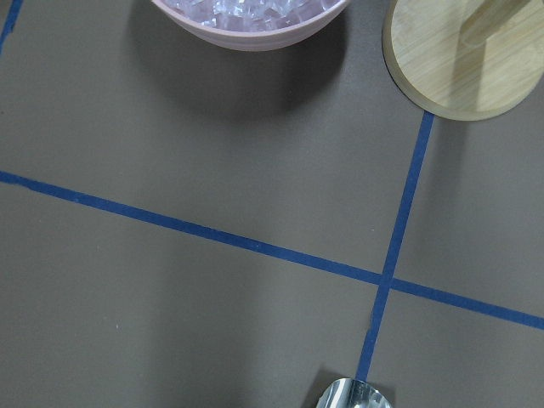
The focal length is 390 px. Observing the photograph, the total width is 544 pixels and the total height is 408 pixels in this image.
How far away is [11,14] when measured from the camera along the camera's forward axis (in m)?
0.37

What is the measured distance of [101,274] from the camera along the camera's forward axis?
353 millimetres

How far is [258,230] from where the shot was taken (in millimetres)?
354

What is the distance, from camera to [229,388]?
34.6 cm

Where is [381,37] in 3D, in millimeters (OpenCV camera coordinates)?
(100, -153, 365)

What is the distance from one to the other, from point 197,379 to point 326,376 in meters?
0.11

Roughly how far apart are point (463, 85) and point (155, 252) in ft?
1.03

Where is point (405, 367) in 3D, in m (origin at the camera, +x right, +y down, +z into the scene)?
(0.116, 0.145, 0.346)

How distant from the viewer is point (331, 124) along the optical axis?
360mm

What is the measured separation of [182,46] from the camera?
36.6cm

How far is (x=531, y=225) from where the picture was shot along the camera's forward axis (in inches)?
13.88

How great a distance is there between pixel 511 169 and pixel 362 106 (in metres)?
0.15

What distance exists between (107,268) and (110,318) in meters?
0.04

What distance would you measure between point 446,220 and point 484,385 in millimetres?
148

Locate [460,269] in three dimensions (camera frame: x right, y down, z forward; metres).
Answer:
(0.167, 0.059, 0.351)

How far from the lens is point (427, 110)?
358mm

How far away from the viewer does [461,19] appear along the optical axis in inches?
13.81

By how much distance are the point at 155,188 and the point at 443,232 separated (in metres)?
0.26
